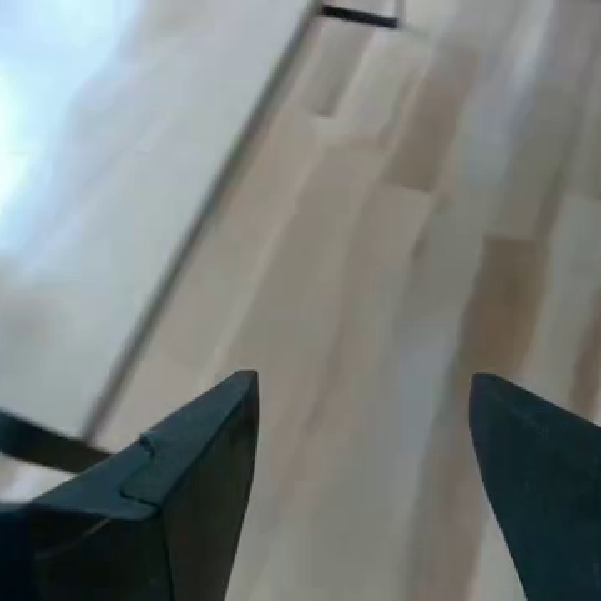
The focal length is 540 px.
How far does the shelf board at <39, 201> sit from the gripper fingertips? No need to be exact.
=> 18 centimetres
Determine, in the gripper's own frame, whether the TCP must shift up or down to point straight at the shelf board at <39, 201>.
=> up
